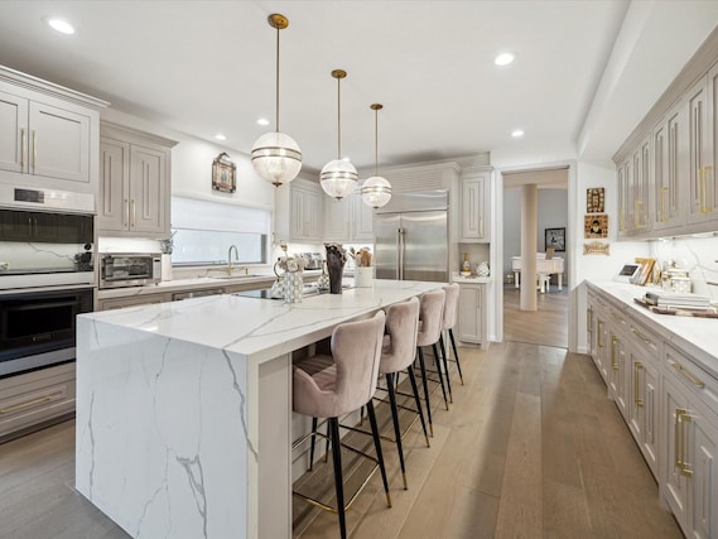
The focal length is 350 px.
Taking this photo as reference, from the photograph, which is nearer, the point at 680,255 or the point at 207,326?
the point at 207,326

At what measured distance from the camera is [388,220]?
17.5ft

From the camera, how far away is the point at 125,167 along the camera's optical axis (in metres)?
3.24

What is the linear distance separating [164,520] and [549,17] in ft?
10.8

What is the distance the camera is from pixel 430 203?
16.4 feet

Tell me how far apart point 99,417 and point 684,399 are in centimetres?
267

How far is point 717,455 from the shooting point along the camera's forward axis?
1.33m

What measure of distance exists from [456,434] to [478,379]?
1241 mm

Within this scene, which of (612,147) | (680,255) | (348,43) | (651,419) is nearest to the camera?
(651,419)

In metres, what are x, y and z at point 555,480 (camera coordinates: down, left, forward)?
(1.19, -1.11, 2.06)

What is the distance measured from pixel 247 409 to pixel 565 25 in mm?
2812

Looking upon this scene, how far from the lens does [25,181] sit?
235 centimetres

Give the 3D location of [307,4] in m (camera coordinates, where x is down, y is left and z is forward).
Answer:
(-1.54, 0.30, 2.04)

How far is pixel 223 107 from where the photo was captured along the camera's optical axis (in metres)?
3.44

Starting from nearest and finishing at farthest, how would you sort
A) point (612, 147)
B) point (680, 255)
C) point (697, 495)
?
1. point (697, 495)
2. point (680, 255)
3. point (612, 147)

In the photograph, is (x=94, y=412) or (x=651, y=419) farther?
(x=651, y=419)

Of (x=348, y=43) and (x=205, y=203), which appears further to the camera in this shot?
(x=205, y=203)

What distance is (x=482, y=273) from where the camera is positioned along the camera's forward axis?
16.9 ft

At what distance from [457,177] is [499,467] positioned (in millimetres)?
3908

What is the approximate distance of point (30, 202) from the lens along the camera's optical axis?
2.36m

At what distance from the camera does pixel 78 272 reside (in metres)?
2.64

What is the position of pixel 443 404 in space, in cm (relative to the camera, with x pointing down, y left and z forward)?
(115, -71, 306)

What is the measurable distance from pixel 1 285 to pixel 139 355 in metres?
1.65
